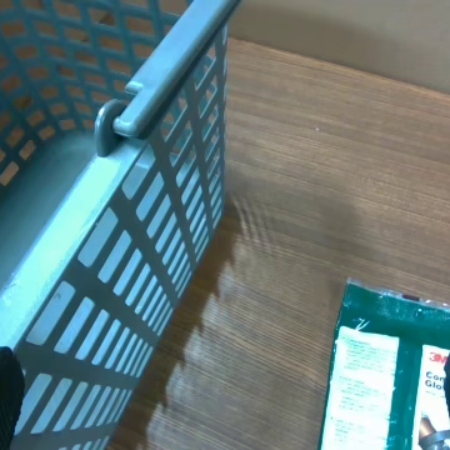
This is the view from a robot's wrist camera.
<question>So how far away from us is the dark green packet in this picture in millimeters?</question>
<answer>366 mm</answer>
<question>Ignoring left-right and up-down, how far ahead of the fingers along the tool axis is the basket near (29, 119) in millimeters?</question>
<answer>368 mm</answer>
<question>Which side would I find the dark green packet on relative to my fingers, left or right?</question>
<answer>right</answer>
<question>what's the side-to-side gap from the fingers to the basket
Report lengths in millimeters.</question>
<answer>221 mm to the left</answer>
